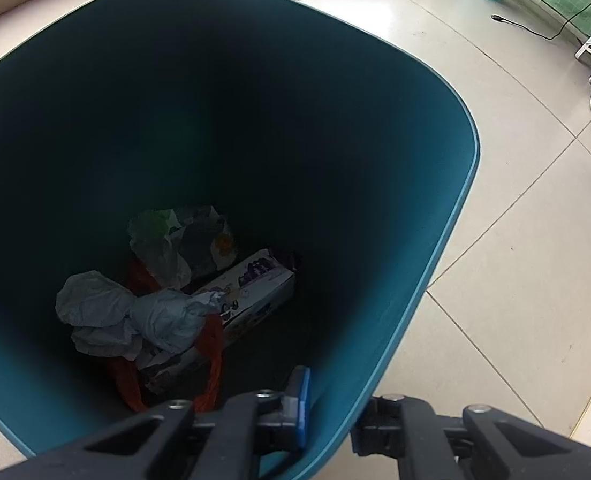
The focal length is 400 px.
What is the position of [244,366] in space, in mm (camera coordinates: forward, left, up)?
(334, 46, -108)

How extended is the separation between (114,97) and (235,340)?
22.1cm

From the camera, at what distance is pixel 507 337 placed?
414 mm

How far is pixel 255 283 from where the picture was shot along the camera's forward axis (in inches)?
12.99

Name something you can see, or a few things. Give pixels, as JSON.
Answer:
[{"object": "bin", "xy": [338, 424]}]

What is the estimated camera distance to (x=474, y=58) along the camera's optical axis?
72.3cm

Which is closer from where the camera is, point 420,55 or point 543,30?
point 420,55

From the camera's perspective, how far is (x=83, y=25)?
163 millimetres

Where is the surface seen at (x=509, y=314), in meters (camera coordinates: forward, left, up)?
(0.429, -0.257, -0.086)

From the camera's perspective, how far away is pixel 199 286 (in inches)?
13.25

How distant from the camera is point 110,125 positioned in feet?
0.735

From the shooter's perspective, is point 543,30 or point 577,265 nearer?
point 577,265

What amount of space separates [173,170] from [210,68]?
93 millimetres

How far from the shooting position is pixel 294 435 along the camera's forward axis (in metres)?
0.089

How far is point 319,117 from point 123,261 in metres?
0.200

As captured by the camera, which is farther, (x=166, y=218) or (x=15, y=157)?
(x=166, y=218)

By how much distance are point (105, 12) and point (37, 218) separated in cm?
12.3

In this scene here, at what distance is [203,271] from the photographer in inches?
13.40
